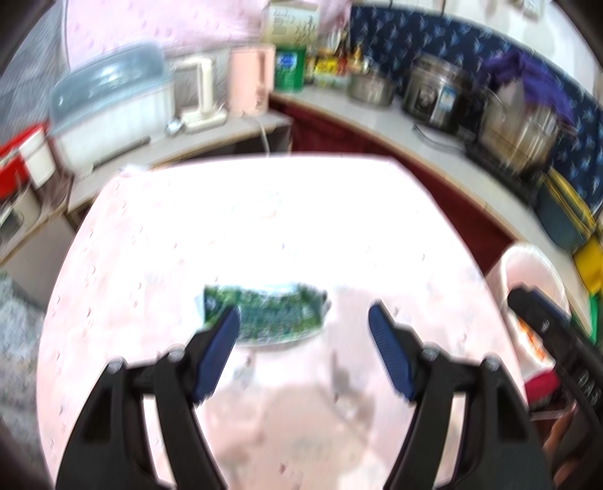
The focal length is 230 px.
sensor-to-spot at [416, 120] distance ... 0.666 m
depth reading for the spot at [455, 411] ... 0.158 m
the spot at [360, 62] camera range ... 0.817 m
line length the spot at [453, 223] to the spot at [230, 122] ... 0.710 m
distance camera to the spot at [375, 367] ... 0.198 m
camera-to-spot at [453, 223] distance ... 0.532 m
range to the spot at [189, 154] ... 0.500 m
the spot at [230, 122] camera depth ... 0.617 m
